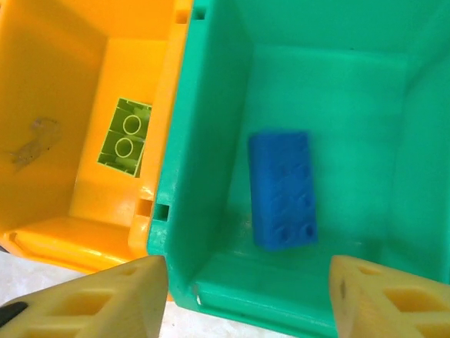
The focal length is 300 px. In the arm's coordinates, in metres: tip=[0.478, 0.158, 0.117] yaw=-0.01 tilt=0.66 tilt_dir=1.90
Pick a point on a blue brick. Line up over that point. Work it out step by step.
Blue brick: pixel (284, 188)
Where the gripper would land: (280, 244)
Gap right in the image ≈ 0.002 m
Gap up in the image ≈ 0.029 m
Image right, in the arm's axes = (cos(yaw), sin(yaw)) = (cos(-0.01), sin(-0.01)) = (1.000, -0.010)
Image up, in the arm's axes = (-sin(yaw), cos(yaw)) = (0.010, 1.000)
Move = gap right * image right + gap up * image up = 0.002 * (1.000, -0.010) + 0.029 * (0.010, 1.000) = (0.002, 0.029) m
Target = tip + move = (0.478, 0.158) + (0.002, 0.029) = (0.480, 0.187) m
Length of the move = sqrt(0.002^2 + 0.029^2) = 0.029 m
Lined up before moving (within 0.02 m)? 0.029 >= 0.02, so no
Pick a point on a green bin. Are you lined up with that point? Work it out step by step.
Green bin: pixel (431, 122)
Where the gripper would land: (280, 244)
Gap right in the image ≈ 0.070 m
Gap up in the image ≈ 0.056 m
Image right, in the arm's axes = (cos(yaw), sin(yaw)) = (cos(-0.01), sin(-0.01)) = (1.000, -0.010)
Image up, in the arm's axes = (-sin(yaw), cos(yaw)) = (0.010, 1.000)
Move = gap right * image right + gap up * image up = 0.070 * (1.000, -0.010) + 0.056 * (0.010, 1.000) = (0.071, 0.055) m
Target = tip + move = (0.478, 0.158) + (0.071, 0.055) = (0.549, 0.213) m
Length of the move = sqrt(0.071^2 + 0.055^2) = 0.090 m
Lined up (within 0.02 m)? 0.090 >= 0.02, so no
